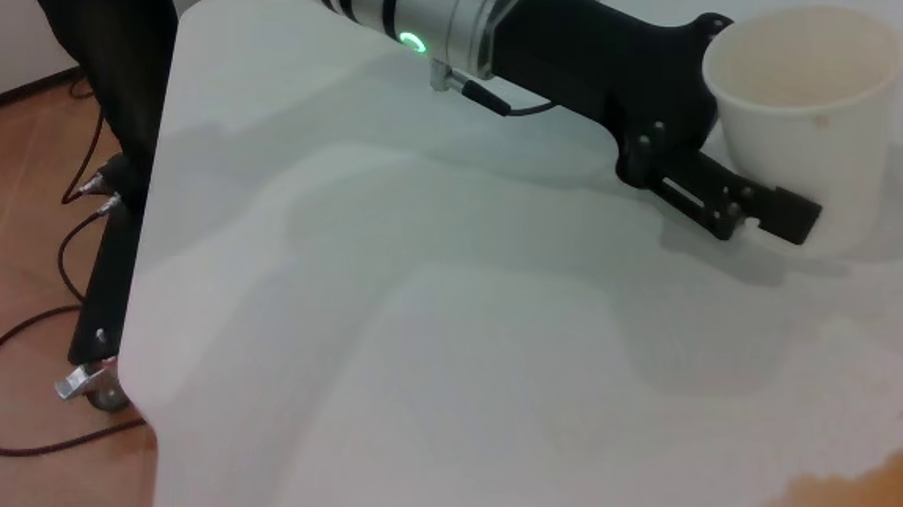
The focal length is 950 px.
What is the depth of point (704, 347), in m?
0.37
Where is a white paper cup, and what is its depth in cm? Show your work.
Location: (801, 79)
Opposite edges: (720, 112), (888, 143)
Apparent size = sqrt((888 - 720)**2 + (143 - 112)**2) = 171 px
Actual size ~ 6.6 cm
Depth = focal length * actual size / apparent size = 950 * 6.6 / 171 = 36.7 cm
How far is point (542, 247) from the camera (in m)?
0.44
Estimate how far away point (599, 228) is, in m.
0.44
